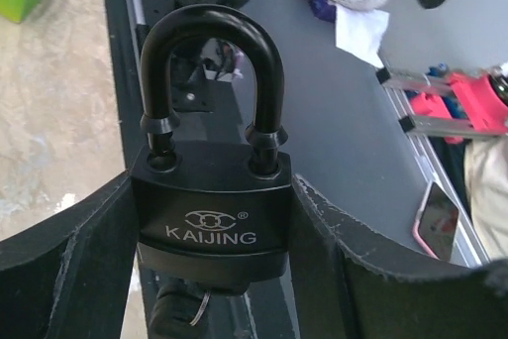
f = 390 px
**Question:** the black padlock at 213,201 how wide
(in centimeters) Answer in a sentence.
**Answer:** To fit around the black padlock at 213,201, the fingers should spread 4.6 centimeters.

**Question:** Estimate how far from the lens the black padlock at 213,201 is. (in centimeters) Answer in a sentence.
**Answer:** The range from the camera to the black padlock at 213,201 is 12.0 centimeters.

